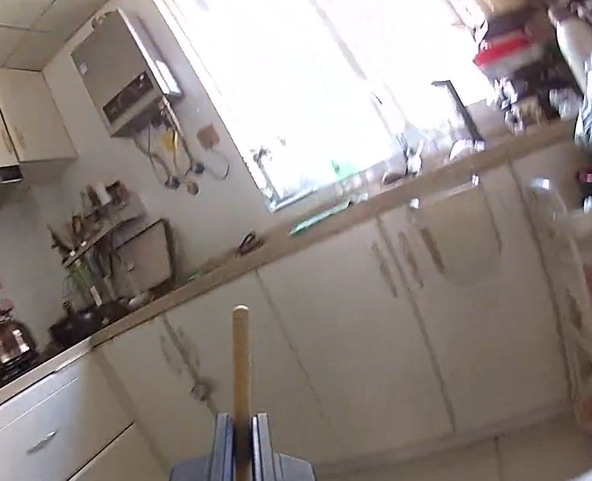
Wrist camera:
Input: the depth at the spot at <248, 78>? Measure in metres. No need to be exact.
Output: approx. 1.7m
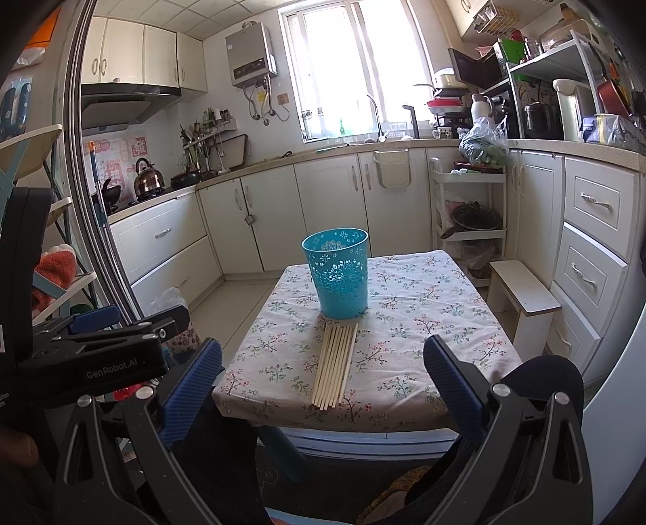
Input: the depth at the white stool @ <525, 299>? Measure in metres. No need to be exact.
Output: approx. 0.6m
